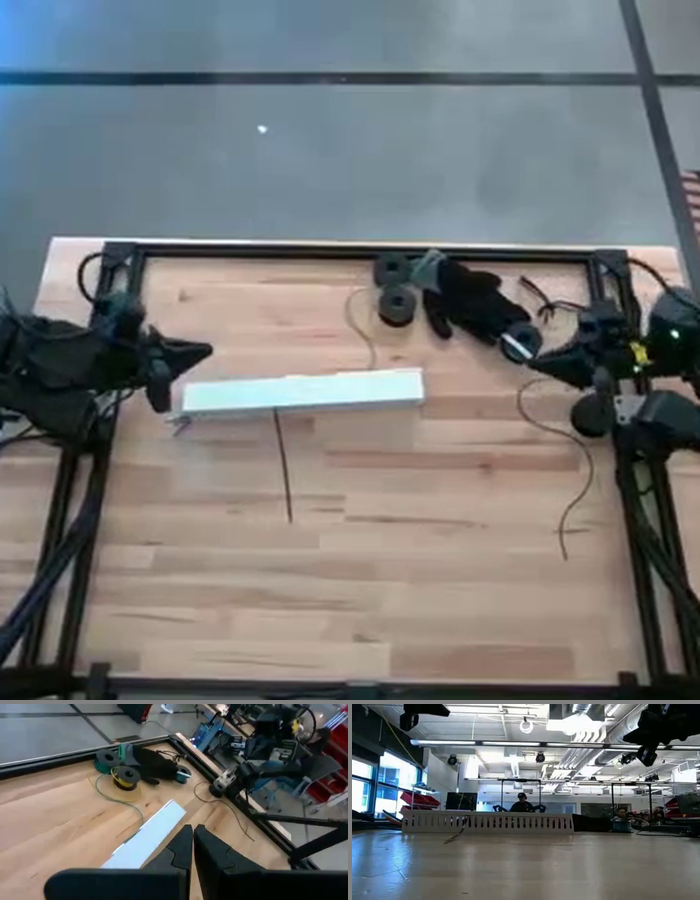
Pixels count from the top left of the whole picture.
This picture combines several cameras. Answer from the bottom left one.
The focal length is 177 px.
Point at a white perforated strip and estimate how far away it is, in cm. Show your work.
Location: (145, 837)
Endpoints: (136, 832), (154, 851)
Apparent size = sqrt((154 - 136)^2 + (851 - 832)^2) = 26 px
Real size: about 5.2 cm
Distance from the camera = focal length * real size / apparent size = 177 * 5.2 / 26 = 35.4 cm
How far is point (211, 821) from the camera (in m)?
0.598
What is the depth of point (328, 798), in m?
3.376
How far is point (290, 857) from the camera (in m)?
0.702
